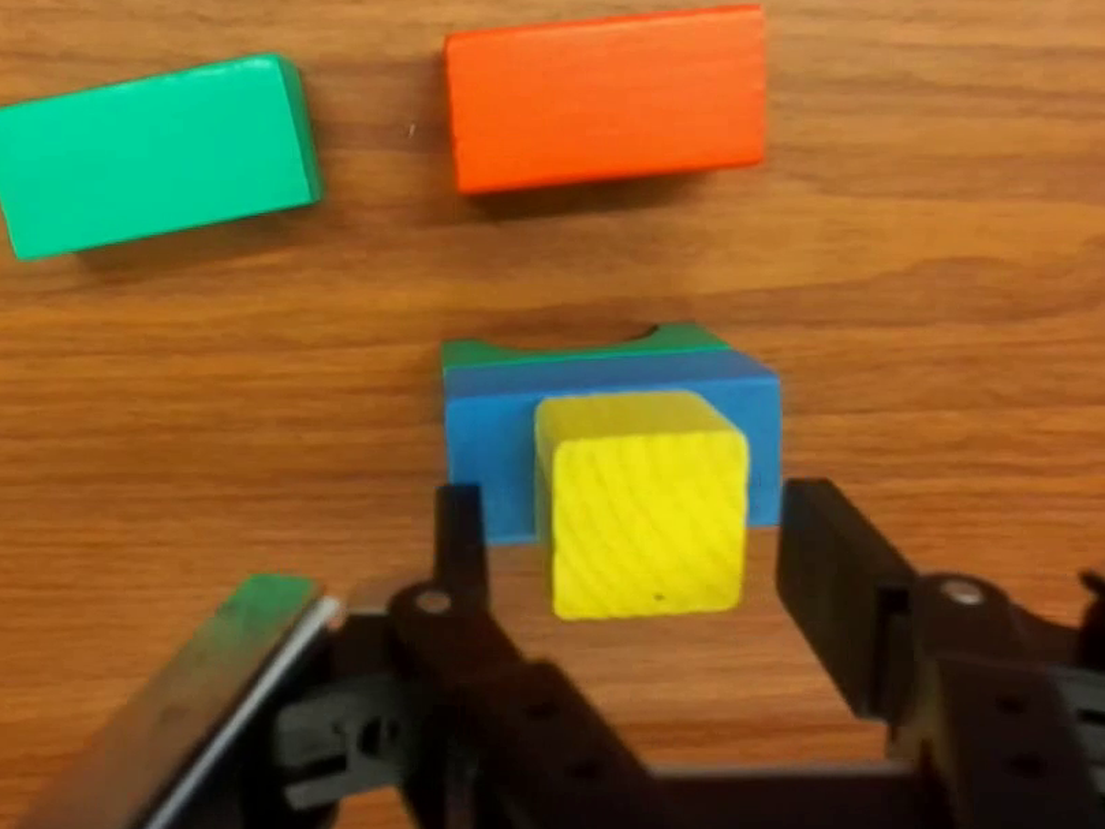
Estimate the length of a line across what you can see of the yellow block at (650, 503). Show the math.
True size ≈ 3.2 cm
Opposite edges: (538, 510), (747, 498)
Apparent size = sqrt((747 - 538)^2 + (510 - 498)^2) = 209 px
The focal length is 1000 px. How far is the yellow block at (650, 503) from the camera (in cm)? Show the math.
Depth = focal length * true size / apparent size = 1000 * 3.2 / 209 = 15.3 cm
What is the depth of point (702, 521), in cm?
15.5
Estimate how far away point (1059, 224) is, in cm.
23.0
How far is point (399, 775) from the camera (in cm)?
12.1
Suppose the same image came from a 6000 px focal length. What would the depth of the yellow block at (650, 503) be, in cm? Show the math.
Depth = focal length * true size / apparent size = 6000 * 3.2 / 209 = 91.9 cm
